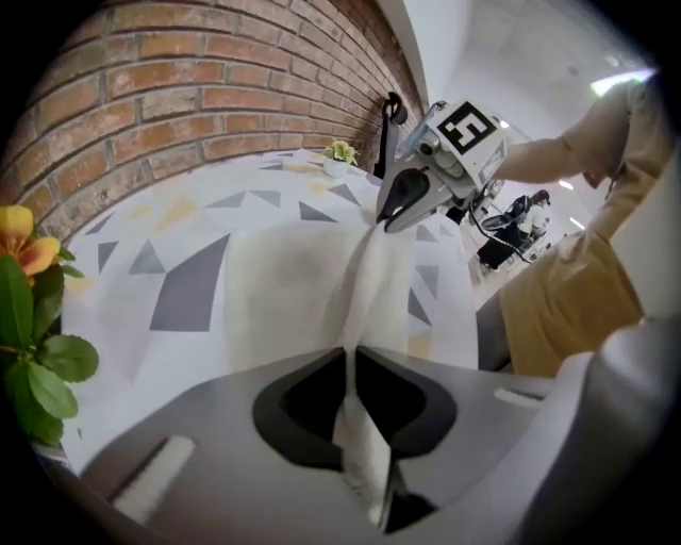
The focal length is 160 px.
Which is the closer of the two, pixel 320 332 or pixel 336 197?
pixel 320 332

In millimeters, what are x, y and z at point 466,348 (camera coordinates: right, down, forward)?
(147, 94, 153)

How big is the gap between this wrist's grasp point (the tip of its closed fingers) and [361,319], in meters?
0.031

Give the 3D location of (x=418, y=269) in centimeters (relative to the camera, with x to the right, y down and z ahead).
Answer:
(10.8, -0.1, 21.9)

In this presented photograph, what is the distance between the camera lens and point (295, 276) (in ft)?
0.513

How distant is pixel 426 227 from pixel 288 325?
340 millimetres

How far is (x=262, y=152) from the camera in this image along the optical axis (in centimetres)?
38.0

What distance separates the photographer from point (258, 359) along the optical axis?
100mm

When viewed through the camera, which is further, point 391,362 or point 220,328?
point 220,328

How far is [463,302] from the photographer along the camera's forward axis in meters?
0.202

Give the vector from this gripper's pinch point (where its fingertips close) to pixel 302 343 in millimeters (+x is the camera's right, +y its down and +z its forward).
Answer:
(-40, 4, 7)

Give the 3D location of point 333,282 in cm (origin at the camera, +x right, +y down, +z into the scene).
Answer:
(-1.0, 1.3, 16.4)

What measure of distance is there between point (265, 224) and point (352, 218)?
137 millimetres

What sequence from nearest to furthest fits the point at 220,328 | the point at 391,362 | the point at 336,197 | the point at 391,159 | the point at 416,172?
the point at 391,362
the point at 220,328
the point at 416,172
the point at 336,197
the point at 391,159

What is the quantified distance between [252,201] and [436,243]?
0.342m

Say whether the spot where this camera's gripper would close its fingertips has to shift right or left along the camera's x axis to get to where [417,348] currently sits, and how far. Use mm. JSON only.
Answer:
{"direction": "right", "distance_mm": 64}

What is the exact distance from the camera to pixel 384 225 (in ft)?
0.734

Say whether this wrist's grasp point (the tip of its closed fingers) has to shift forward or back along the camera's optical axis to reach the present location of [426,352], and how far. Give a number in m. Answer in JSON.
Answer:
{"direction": "forward", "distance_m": 0.028}

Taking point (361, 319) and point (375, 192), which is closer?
point (361, 319)

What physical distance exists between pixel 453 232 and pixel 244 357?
484 mm

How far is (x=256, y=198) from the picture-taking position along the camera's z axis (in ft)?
0.747

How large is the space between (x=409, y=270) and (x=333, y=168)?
1.011ft

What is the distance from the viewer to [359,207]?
29.6 centimetres

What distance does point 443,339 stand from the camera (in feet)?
0.504

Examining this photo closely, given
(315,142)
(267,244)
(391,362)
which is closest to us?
(391,362)

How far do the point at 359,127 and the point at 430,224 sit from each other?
777mm

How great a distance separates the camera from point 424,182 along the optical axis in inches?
7.53
